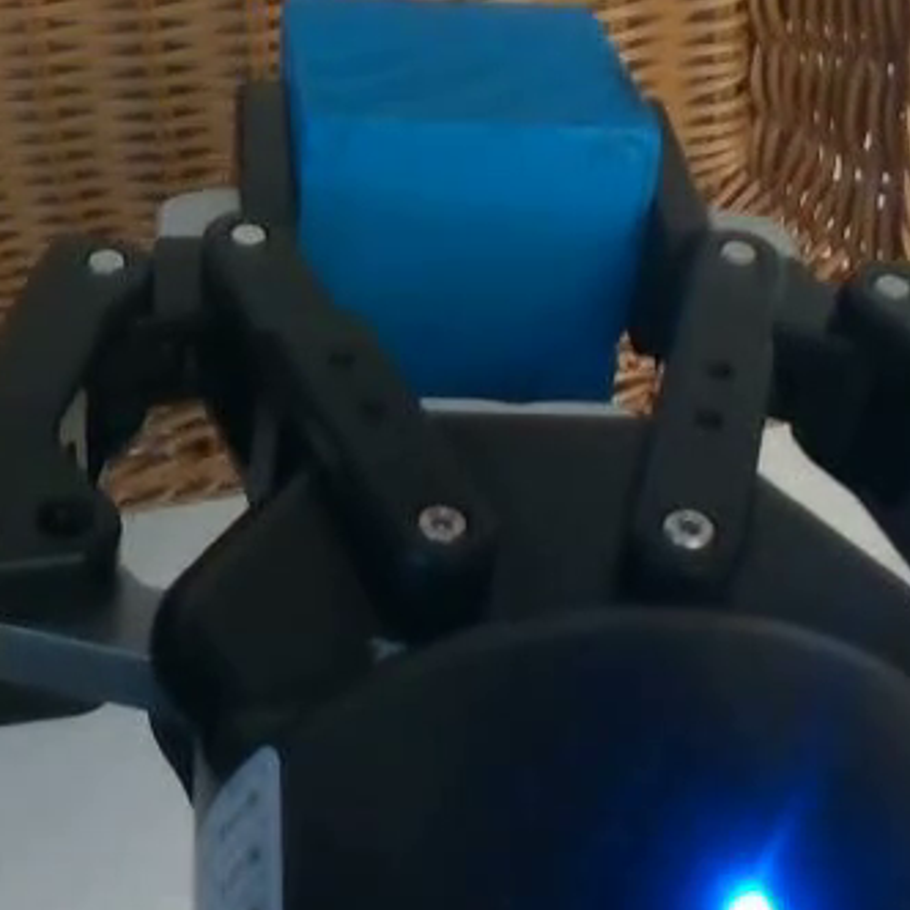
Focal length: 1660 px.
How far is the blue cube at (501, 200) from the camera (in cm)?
19.6
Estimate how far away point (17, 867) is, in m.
0.558
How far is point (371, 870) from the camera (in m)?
0.108
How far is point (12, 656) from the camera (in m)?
0.150
